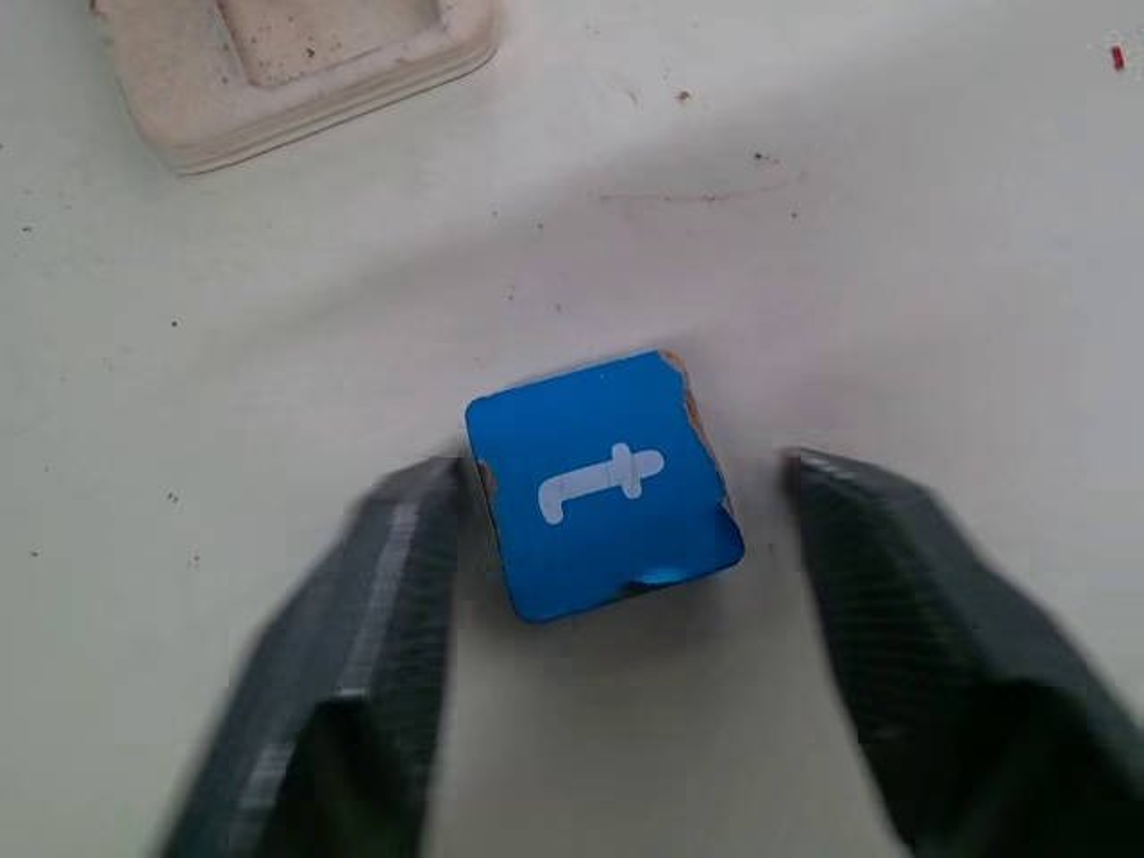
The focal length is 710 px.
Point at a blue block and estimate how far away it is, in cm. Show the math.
Position in the image: (605, 492)
Endpoints: (493, 515), (712, 452)
Apparent size = sqrt((712 - 493)^2 + (515 - 452)^2) = 228 px
True size: about 3.2 cm
Distance = focal length * true size / apparent size = 710 * 3.2 / 228 = 10.0 cm
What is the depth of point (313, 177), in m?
0.114
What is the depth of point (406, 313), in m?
0.110
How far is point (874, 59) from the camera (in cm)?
12.2
